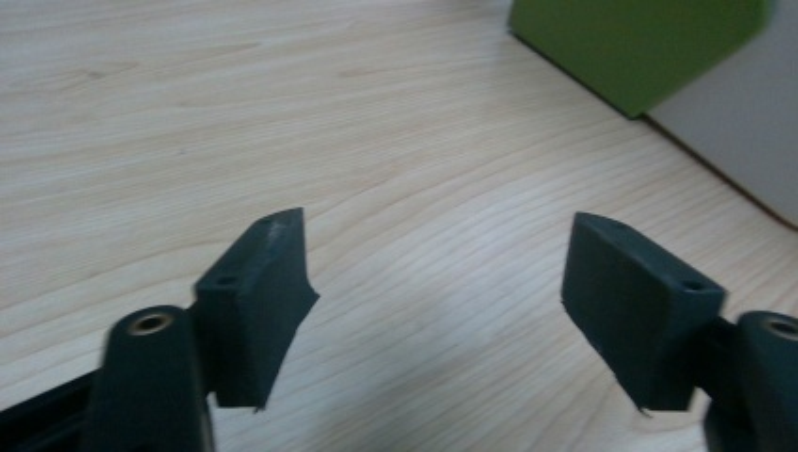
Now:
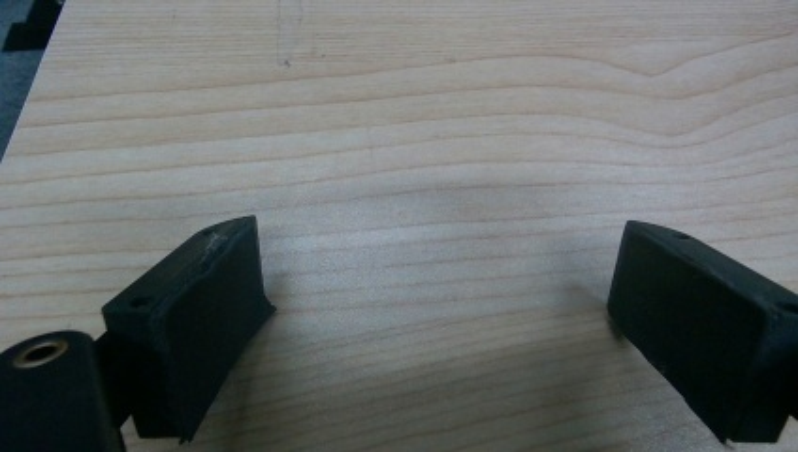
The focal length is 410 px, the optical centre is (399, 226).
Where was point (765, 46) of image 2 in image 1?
[367, 195]
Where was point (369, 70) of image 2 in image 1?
[6, 304]
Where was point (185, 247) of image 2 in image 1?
on the gripper
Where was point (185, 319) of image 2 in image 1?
on the gripper
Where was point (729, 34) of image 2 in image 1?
[342, 191]
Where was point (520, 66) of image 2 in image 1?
[162, 262]
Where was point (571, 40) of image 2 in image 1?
[212, 225]
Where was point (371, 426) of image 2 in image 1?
out of view
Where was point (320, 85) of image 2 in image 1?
out of view
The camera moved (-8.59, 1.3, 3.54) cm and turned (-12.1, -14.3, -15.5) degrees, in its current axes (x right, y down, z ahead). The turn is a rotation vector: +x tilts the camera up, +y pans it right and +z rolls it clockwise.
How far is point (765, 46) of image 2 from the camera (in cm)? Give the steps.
Same point in image 1: (367, 195)
Lens distortion: small
Corrected for the turn = (367, 195) rotated by (12.1, 14.3, 15.5) degrees = (492, 111)
Disparity in x = 492 − 765 = -273 px
Pixels from centre = 492 − 399 = 93 px
Depth = (focal length × move right − pixels from centre × move ahead) ÷ disparity = (410 × (-8.59) − 93 × 3.54) ÷ (-273) = (-3521.9 − 329.22) ÷ (-273) = -3851.12 ÷ (-273) = 14.1 cm
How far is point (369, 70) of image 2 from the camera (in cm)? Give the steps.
Same point in image 1: (6, 304)
Lens distortion: small
Corrected for the turn = (6, 304) rotated by (12.1, 14.3, 15.5) degrees = (170, 134)
Disparity in x = 170 − 369 = -199 px
Pixels from centre = 170 − 399 = -229 px
Depth = (focal length × move right − pixels from centre × move ahead) ÷ disparity = (410 × (-8.59) − (-229) × 3.54) ÷ (-199) = (-3521.9 − (-810.66)) ÷ (-199) = -2711.24 ÷ (-199) = 13.6 cm
